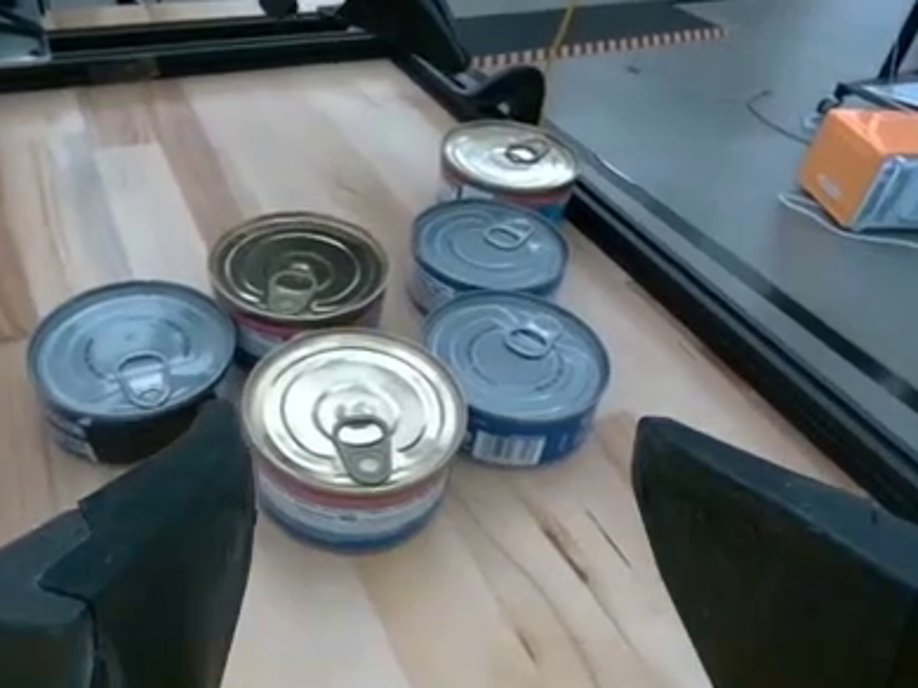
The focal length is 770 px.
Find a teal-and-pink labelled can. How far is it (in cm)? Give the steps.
Location: (504, 163)
Endpoints: (443, 156), (576, 178)
Size in pixels = sqrt((576 - 443)^2 + (178 - 156)^2) = 135 px
Physical size: about 8.0 cm
Depth = focal length * physical size / size in pixels = 770 * 8.0 / 135 = 45.6 cm
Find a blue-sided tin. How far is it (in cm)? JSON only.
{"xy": [521, 352], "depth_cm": 34.5}
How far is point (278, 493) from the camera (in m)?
0.28
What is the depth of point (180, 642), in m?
0.07
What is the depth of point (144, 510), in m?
0.07
